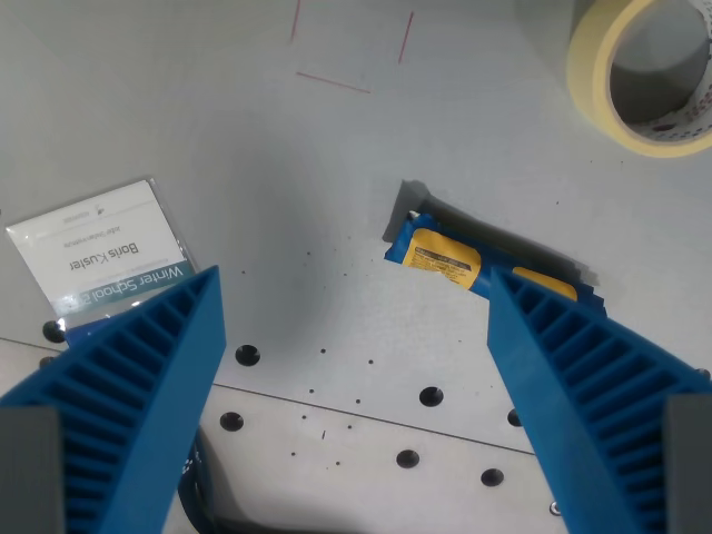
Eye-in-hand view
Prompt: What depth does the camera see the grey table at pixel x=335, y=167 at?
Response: Close to 0.432 m.

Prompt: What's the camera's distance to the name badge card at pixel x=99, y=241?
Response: Close to 0.453 m.

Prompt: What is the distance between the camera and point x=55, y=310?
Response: Its depth is about 0.475 m.

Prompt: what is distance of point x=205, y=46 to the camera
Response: It's roughly 0.400 m from the lens.

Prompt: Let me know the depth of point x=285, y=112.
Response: Close to 0.417 m.

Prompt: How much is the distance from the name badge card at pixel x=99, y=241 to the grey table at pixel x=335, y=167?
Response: The distance is about 0.167 m.

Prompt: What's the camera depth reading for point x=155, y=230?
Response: About 0.450 m.

